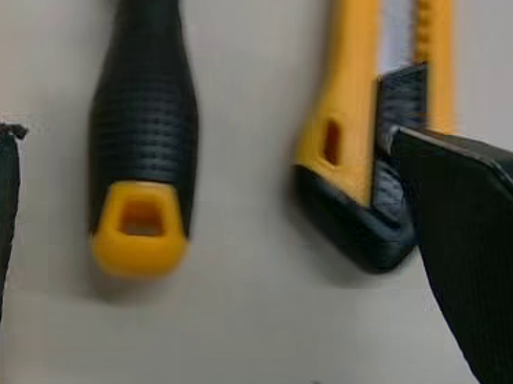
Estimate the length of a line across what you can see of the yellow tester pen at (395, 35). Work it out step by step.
Actual size: about 3.0 cm
Endpoints: (333, 22), (450, 47)
Apparent size = sqrt((450 - 333)^2 + (47 - 22)^2) = 120 px
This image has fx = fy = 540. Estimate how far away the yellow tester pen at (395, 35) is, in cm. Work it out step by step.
Depth = focal length * actual size / apparent size = 540 * 3.0 / 120 = 13.5 cm
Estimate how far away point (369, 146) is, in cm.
12.7
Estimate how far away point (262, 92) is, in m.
0.136
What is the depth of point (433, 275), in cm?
8.4
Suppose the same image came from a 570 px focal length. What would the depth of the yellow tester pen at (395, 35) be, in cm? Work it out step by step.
Depth = focal length * actual size / apparent size = 570 * 3.0 / 120 = 14.2 cm
